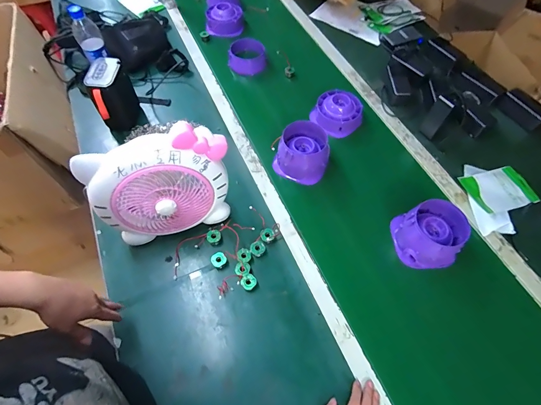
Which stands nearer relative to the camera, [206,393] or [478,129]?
[206,393]

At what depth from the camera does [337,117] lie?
33.40 inches

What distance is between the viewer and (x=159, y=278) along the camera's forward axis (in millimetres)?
653

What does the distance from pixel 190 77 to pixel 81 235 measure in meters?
0.69

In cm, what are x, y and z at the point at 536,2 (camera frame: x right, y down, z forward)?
(155.1, -116.8, 176.3)

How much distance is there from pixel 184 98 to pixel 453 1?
77.92 inches

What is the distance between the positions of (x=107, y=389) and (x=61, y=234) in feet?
2.84

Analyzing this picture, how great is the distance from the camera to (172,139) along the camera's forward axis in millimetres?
511

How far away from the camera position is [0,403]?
0.24 meters

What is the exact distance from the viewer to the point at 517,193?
2.509ft

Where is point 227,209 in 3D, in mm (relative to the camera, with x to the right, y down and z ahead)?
(-99, 17, 689)

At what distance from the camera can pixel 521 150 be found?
2.987 ft

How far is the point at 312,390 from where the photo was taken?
0.56m

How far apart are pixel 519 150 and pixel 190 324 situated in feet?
3.43

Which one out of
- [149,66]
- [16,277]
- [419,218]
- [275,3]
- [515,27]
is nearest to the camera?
[16,277]

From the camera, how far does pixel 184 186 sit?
0.58 metres

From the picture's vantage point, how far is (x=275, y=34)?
1.09m

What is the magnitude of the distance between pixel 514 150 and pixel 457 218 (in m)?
0.47

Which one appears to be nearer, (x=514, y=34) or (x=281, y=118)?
(x=281, y=118)

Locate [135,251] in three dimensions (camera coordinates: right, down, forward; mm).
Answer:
(-304, 110, 678)

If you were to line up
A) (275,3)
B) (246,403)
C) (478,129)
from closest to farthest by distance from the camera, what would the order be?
(246,403) → (478,129) → (275,3)

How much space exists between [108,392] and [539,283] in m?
0.85

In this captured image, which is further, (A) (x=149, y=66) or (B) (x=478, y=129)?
(A) (x=149, y=66)
